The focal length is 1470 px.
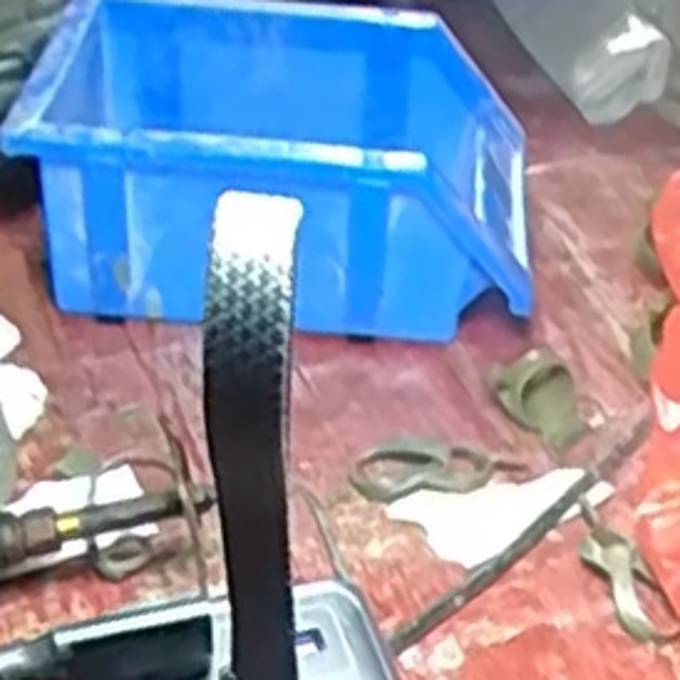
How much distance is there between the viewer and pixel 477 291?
1.776 ft

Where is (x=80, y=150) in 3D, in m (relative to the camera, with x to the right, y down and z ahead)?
(-0.088, -0.064, 0.506)

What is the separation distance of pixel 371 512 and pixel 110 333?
5.26 inches

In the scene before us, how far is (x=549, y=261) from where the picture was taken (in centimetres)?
60.4

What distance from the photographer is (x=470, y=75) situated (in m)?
0.61

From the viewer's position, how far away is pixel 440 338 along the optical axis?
0.55 metres

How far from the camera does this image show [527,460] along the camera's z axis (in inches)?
19.50

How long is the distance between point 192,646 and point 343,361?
12.20 inches

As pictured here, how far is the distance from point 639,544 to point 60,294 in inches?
9.60

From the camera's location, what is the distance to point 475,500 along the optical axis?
18.72 inches

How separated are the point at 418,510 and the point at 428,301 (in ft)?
0.33

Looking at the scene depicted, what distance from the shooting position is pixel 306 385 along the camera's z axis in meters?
0.53

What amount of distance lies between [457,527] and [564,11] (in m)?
0.40

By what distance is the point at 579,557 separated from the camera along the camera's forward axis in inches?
17.97

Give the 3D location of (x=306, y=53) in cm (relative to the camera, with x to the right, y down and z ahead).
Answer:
(-1.4, -11.9, 61.7)

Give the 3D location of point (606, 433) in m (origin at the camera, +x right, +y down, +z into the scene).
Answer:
(0.093, 0.032, 0.506)

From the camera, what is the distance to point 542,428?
50.9 cm
